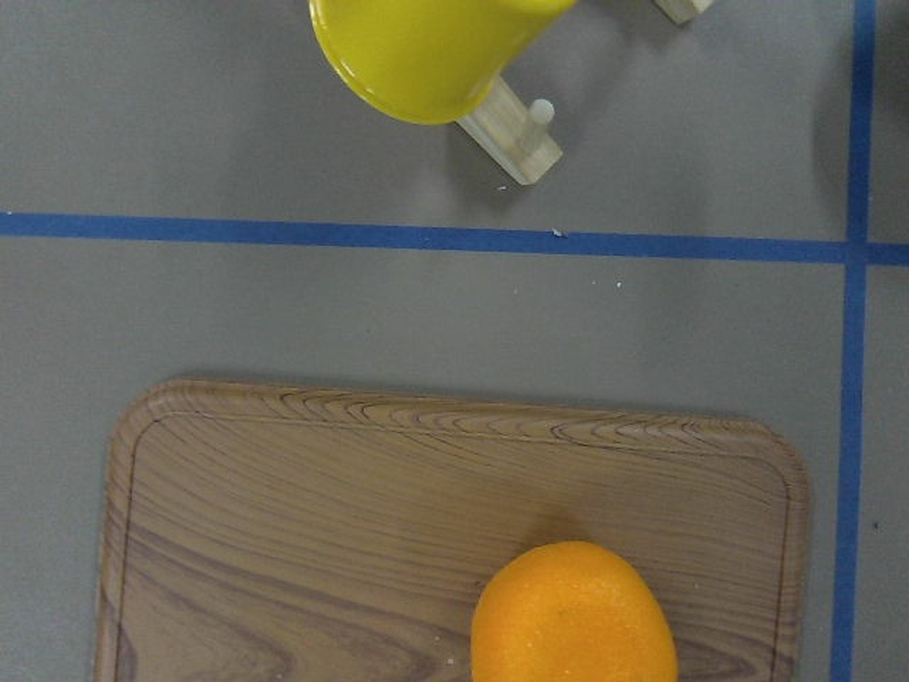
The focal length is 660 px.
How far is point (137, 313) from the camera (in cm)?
28.9
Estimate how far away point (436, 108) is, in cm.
23.6
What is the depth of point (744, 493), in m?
0.28
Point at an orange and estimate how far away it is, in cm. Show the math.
Location: (574, 618)
Edge pixels: (475, 610), (662, 610)
Span in the image = 662 - 475 = 187 px
Physical span: about 7.0 cm
Distance = focal length * physical span / span in the image = 660 * 7.0 / 187 = 24.7 cm
